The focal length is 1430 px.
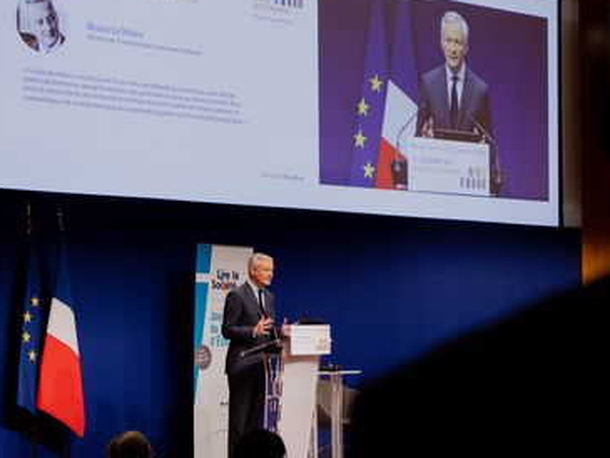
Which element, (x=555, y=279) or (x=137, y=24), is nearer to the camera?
(x=137, y=24)

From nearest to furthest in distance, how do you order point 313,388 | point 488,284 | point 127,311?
1. point 313,388
2. point 127,311
3. point 488,284

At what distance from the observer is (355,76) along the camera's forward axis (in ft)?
34.1

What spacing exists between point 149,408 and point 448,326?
9.51 feet

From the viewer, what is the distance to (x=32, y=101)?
8753mm

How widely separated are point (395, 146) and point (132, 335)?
2.38 meters

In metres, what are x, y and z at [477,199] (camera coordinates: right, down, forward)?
(1.31, -0.22, 10.89)

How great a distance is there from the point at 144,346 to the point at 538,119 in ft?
12.3

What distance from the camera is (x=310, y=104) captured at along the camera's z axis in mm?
10097

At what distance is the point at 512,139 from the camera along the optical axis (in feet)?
36.8

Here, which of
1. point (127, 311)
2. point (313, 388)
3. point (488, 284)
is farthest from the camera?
point (488, 284)

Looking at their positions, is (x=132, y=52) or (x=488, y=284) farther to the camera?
(x=488, y=284)

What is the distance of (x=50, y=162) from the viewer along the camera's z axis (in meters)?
8.79

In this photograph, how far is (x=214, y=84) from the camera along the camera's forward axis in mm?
9573

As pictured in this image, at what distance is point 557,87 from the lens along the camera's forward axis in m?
11.6

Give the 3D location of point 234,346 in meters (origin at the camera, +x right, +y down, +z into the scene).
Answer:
(-0.42, 0.70, 8.49)

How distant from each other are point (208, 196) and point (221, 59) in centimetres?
93

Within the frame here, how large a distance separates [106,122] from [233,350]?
1694mm

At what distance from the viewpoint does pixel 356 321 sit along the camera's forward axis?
10956 millimetres

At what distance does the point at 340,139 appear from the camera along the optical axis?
10258 millimetres

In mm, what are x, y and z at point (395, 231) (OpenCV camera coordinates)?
(713, 20, 11268)

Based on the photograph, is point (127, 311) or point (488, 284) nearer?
point (127, 311)

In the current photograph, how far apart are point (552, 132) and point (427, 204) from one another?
154 cm
